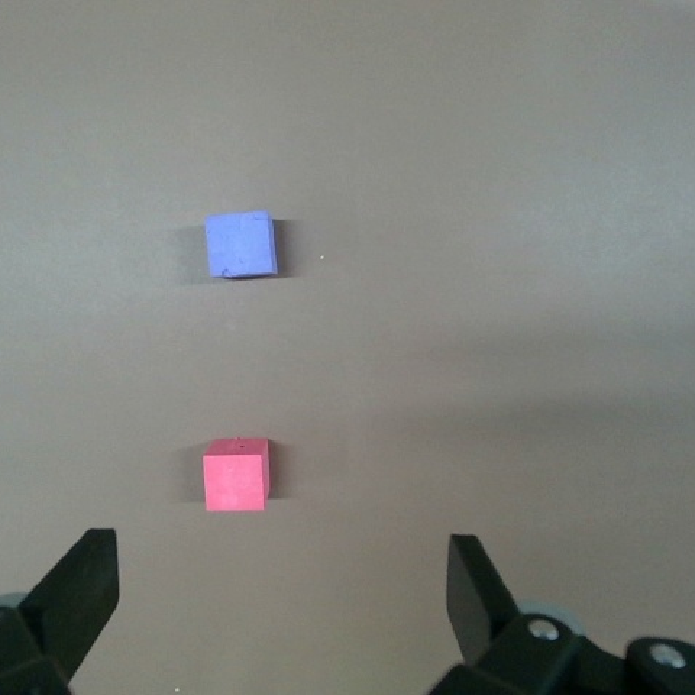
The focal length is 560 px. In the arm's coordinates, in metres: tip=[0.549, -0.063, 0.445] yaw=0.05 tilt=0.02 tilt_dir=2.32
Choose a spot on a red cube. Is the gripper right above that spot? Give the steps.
Red cube: pixel (236, 477)
Where the gripper would land: (315, 380)
Offset right in the image ≈ -0.080 m
Offset up in the image ≈ -0.090 m
Image right, in the arm's axes = (cos(yaw), sin(yaw)) = (cos(0.05), sin(0.05)) = (0.999, 0.050)
Image up, in the arm's axes = (-sin(yaw), cos(yaw)) = (-0.050, 0.999)
Move = offset right × image right + offset up × image up = -0.080 × (0.999, 0.050) + (-0.090) × (-0.050, 0.999) = (-0.075, -0.094) m
New position = tip + move = (0.549, -0.063) + (-0.075, -0.094) = (0.474, -0.157) m
Distance to move = √((-0.075)² + (-0.094)²) = 0.120 m
Lined up (within 0.02 m)? 0.120 ≥ 0.02, so no
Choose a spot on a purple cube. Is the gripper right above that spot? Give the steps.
Purple cube: pixel (242, 245)
Where the gripper would land: (315, 380)
Offset right in the image ≈ -0.066 m
Offset up in the image ≈ 0.139 m
Image right, in the arm's axes = (cos(yaw), sin(yaw)) = (cos(0.05), sin(0.05)) = (0.999, 0.050)
Image up, in the arm's axes = (-sin(yaw), cos(yaw)) = (-0.050, 0.999)
Move = offset right × image right + offset up × image up = -0.066 × (0.999, 0.050) + 0.139 × (-0.050, 0.999) = (-0.073, 0.136) m
New position = tip + move = (0.549, -0.063) + (-0.073, 0.136) = (0.476, 0.073) m
Distance to move = √((-0.073)² + 0.136²) = 0.154 m
Lined up (within 0.02 m)? 0.154 ≥ 0.02, so no
